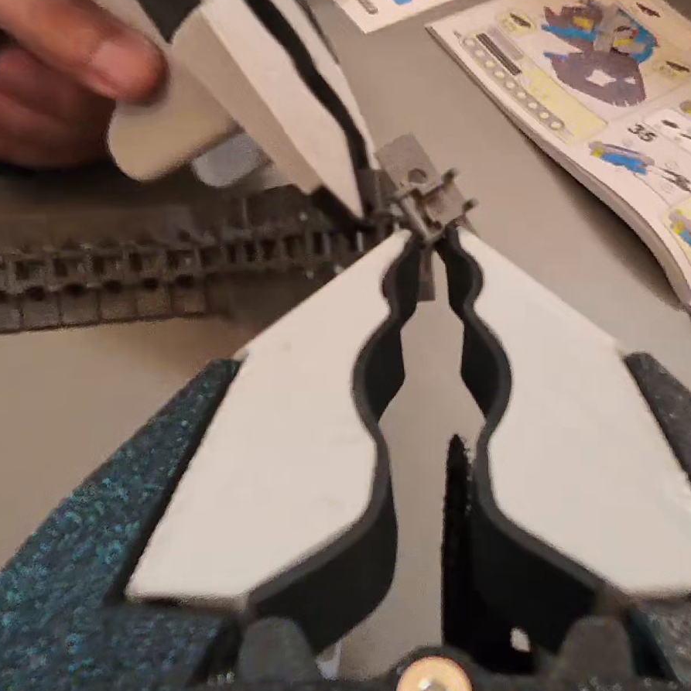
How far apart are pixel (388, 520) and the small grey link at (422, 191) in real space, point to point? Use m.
0.09 m.

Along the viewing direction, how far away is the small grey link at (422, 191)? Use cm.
15 cm.

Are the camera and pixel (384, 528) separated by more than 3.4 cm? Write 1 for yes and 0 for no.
1

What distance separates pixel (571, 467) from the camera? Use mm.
75 mm.

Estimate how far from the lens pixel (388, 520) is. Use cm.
8 cm.

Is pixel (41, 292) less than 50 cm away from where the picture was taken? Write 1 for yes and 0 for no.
1

